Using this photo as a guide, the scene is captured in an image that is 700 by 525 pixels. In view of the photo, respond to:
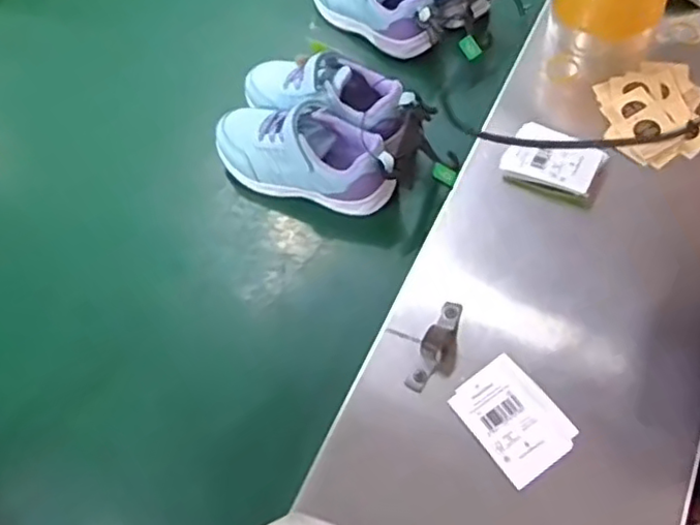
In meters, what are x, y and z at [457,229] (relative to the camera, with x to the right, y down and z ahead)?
(0.092, -0.028, 0.557)

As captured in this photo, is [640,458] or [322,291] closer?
[640,458]

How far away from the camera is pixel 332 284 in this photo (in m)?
0.580

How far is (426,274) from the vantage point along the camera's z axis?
540mm

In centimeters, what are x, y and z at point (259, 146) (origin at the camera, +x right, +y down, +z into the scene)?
(-8.3, -10.7, 60.2)

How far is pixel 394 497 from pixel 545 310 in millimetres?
183

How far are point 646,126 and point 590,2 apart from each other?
0.130 m

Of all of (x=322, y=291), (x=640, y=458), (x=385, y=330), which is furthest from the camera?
(x=322, y=291)

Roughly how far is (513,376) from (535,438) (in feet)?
0.157

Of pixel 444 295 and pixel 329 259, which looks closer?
pixel 444 295

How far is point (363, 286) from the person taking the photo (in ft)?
1.879

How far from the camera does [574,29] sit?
62.9 cm

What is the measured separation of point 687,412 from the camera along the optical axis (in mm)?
450

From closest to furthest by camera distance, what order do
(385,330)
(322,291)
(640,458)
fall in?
1. (640,458)
2. (385,330)
3. (322,291)

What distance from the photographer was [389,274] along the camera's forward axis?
57.6 cm

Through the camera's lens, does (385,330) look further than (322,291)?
No

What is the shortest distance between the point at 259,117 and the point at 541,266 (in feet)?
0.960

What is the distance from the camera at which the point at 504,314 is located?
1.672 ft

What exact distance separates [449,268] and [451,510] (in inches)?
7.52

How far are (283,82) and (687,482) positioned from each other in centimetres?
48.3

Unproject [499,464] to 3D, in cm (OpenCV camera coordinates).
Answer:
(10.4, 14.0, 44.7)

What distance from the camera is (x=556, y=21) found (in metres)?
0.645

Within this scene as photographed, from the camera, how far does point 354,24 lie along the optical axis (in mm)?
720
